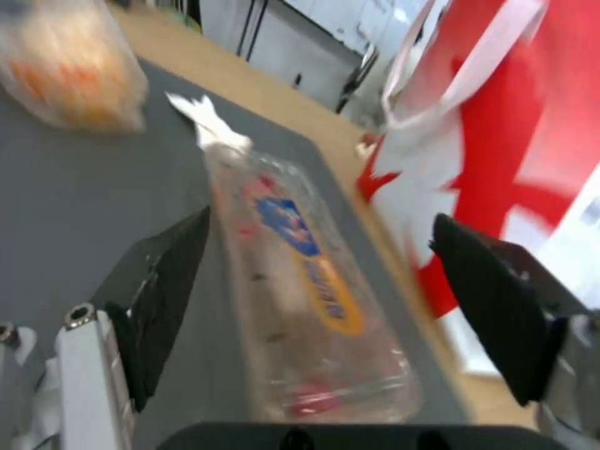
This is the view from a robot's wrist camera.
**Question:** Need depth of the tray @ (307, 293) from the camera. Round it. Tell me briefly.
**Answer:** About 0.24 m.

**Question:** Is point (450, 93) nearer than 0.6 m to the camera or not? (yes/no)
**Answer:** Yes

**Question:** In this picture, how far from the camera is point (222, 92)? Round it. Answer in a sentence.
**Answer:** I'd say 0.45 m.

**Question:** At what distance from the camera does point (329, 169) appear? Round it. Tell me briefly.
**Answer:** Somewhere near 0.49 m.

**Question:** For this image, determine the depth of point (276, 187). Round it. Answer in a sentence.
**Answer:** It's about 0.32 m away.

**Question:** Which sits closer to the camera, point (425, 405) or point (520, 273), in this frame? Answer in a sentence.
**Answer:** That would be point (520, 273).

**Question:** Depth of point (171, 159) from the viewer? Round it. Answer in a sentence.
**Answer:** It's about 0.27 m away.

